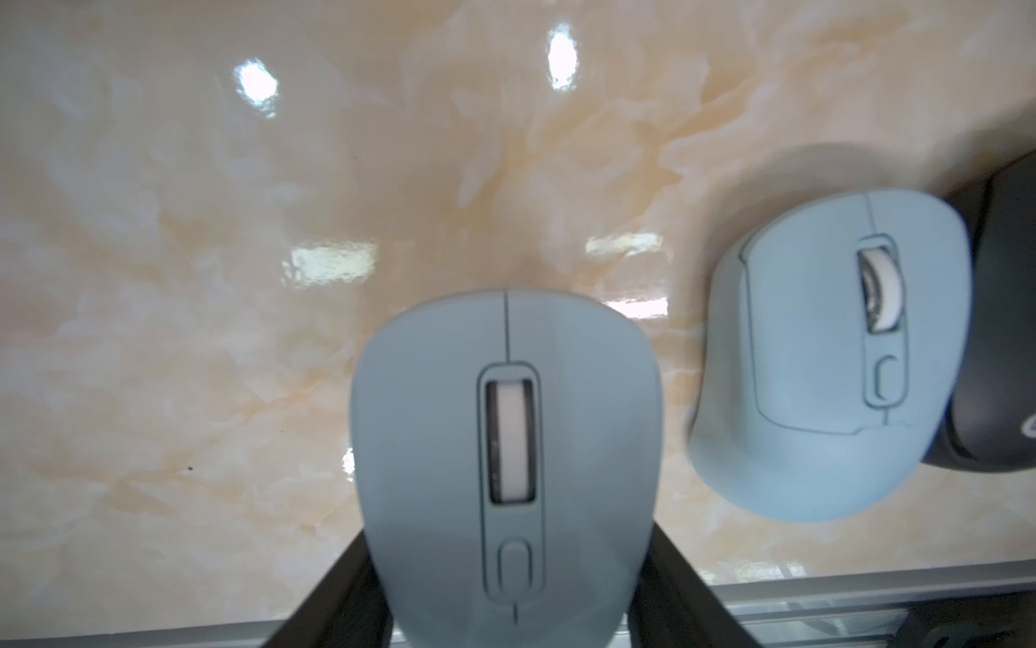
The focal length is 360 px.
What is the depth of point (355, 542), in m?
0.068
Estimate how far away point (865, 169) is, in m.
0.100
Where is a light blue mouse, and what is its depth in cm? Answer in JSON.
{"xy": [839, 300], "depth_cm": 8.6}
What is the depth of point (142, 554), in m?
0.156
